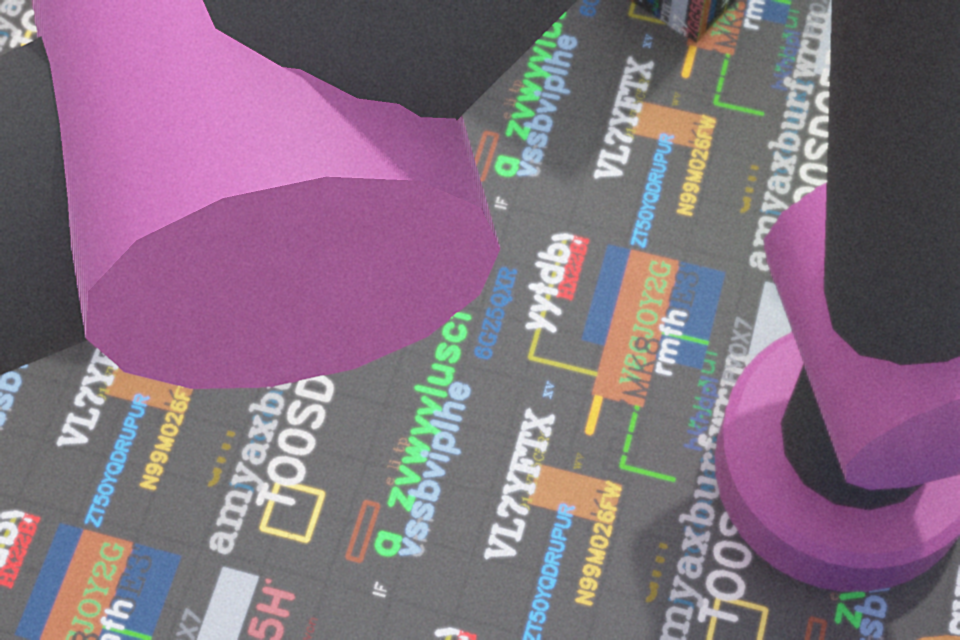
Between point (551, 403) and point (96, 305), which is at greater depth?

point (551, 403)

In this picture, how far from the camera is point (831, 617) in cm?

61.4

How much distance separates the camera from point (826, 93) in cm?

71.2

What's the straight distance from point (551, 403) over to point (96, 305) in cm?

38.1

